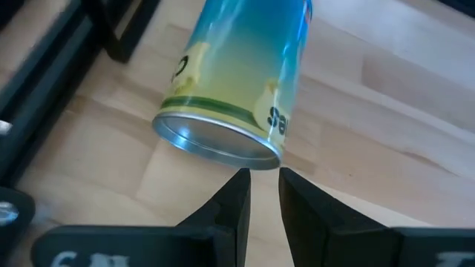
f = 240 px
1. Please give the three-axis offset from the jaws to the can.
The fingertips need to go 0.7 inches to the left, 1.1 inches up and 0.1 inches back.
